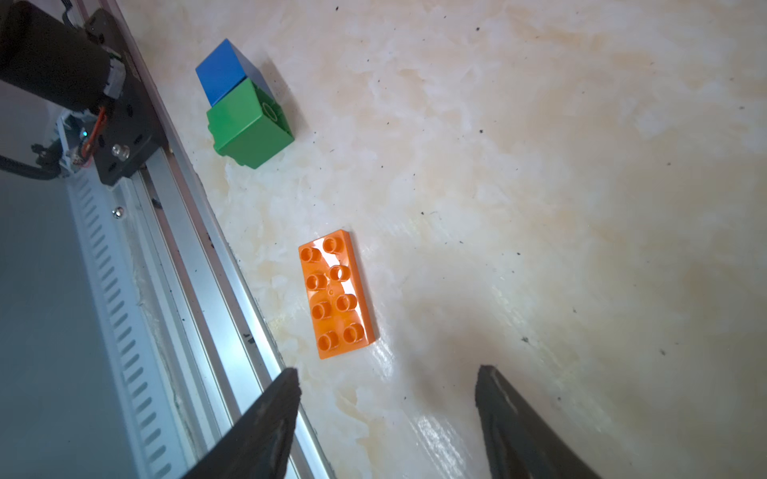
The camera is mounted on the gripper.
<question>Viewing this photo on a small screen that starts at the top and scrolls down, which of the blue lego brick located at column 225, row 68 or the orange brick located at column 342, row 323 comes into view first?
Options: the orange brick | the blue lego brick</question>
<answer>the blue lego brick</answer>
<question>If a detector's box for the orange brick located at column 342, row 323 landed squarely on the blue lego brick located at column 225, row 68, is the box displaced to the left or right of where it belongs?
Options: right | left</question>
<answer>left</answer>
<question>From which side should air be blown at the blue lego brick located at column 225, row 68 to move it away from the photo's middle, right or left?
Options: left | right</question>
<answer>right</answer>
